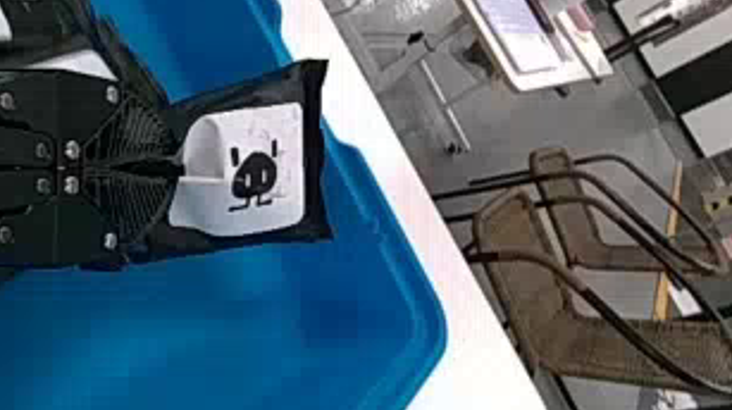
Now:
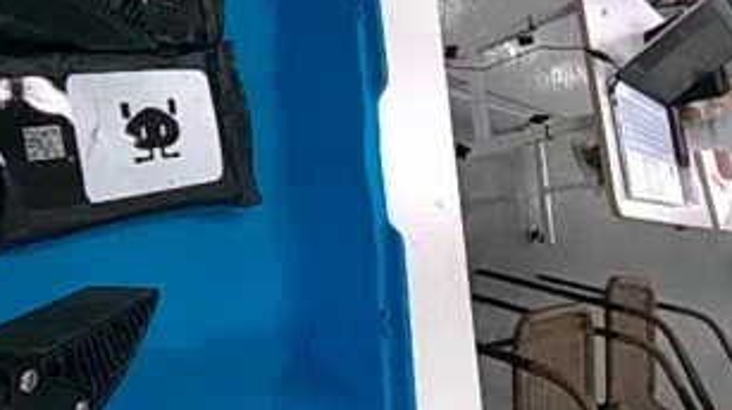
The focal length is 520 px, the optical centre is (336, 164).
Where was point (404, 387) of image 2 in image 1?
[418, 281]
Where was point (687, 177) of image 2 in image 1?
[556, 40]
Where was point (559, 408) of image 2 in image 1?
[534, 283]
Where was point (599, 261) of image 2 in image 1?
[513, 148]
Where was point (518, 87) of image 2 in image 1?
[383, 20]
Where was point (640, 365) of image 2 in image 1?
[580, 218]
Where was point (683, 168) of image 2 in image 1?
[550, 33]
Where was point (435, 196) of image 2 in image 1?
[363, 120]
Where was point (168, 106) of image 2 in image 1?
moved
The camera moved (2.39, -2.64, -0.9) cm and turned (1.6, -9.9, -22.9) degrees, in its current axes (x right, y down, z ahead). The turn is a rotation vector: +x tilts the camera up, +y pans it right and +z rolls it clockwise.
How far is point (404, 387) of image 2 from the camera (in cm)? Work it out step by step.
Same point in image 1: (418, 281)
Lens distortion: small
Without the rotation = (418, 281) rotated by (-1.6, 9.9, 22.9) degrees = (454, 342)
Parallax in x = 454 − 404 = 50 px
Pixels from centre = 454 − 336 = 118 px
Depth = (focal length × move right − pixels from centre × move ahead) ÷ parallax = (520 × 2.39 − 118 × (-0.9)) ÷ 50 = (1242.8 − (-106.2)) ÷ 50 = 1349 ÷ 50 = 27.0 cm
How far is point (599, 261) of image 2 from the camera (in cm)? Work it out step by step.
Same point in image 1: (513, 148)
Lens distortion: small
Without the rotation = (513, 148) rotated by (-1.6, 9.9, 22.9) degrees = (607, 256)
Parallax in x = 607 − 599 = 8 px, too small to triangulate
Estimated depth ≈ 260.6 cm
